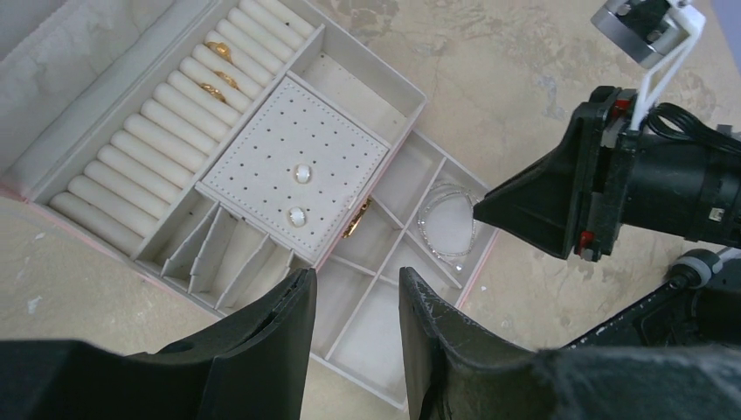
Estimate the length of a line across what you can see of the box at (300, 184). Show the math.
True size: about 32.8 cm
Edges: (108, 68), (470, 287)
Size in pixels = sqrt((470 - 108)^2 + (287 - 68)^2) = 423 px
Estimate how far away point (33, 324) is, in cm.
27.9
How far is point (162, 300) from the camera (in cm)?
30.5
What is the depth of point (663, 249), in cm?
46.5
